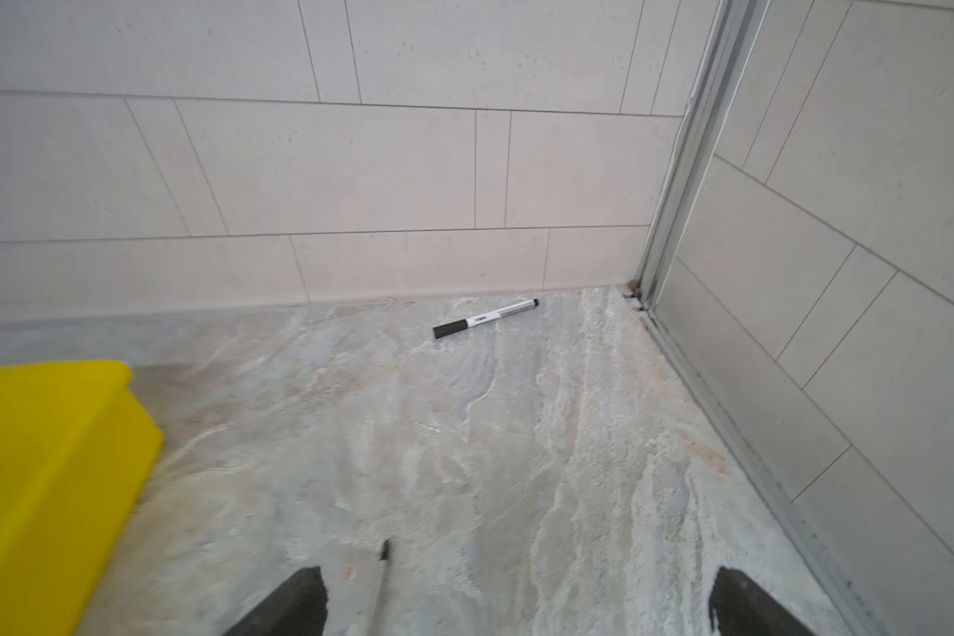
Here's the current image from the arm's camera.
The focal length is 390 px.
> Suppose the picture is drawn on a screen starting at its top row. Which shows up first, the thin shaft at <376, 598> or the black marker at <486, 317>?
the black marker
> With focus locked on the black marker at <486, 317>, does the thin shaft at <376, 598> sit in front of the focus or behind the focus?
in front of the focus
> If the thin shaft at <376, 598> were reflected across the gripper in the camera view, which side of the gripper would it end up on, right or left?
right
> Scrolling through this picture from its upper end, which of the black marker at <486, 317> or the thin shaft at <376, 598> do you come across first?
the black marker
